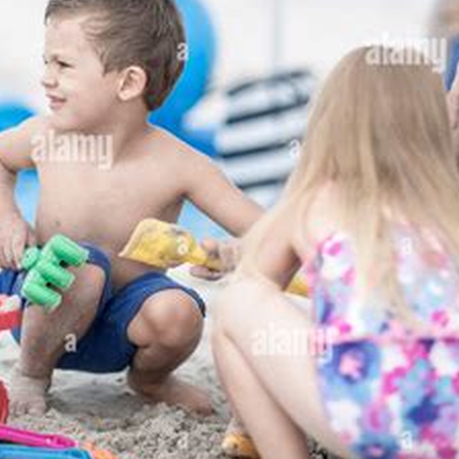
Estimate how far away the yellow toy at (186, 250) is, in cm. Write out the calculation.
Edge pixels: (130, 235), (309, 286)
Actual span: about 31.5 cm
Apparent span = sqrt((309 - 130)^2 + (286 - 235)^2) = 186 px
Focal length: about 1430 px
Depth = focal length * actual span / apparent span = 1430 * 31.5 / 186 = 242.2 cm
